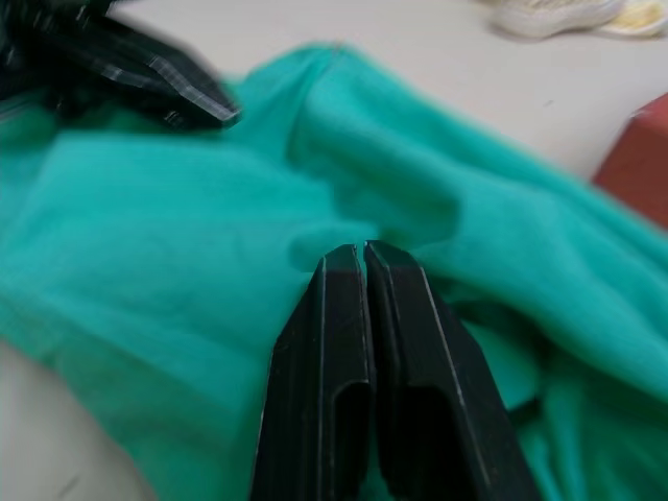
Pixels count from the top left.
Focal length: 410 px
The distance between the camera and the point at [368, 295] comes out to 76 mm.
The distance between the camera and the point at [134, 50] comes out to 153 mm.
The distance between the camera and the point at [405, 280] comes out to 73 mm.
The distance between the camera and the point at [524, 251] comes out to 84 mm.
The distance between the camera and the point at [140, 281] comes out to 99 mm.
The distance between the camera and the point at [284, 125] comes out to 156 mm.
